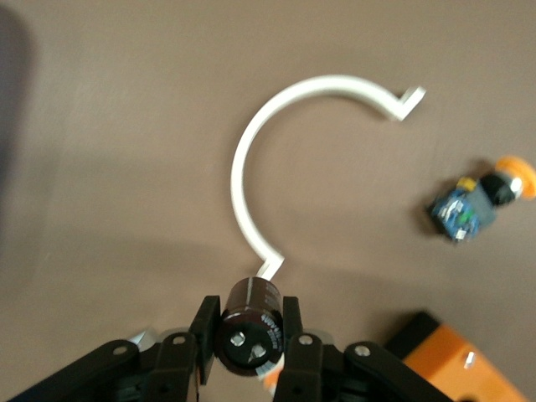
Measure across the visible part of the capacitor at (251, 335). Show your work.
Real size ≈ 4.7 cm
Edges: (239, 375), (269, 282)
Size in the image = sqrt((269 - 239)^2 + (375 - 282)^2) = 98 px
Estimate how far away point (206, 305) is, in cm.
15.1
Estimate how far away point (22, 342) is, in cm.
28.6
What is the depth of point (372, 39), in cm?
26.3
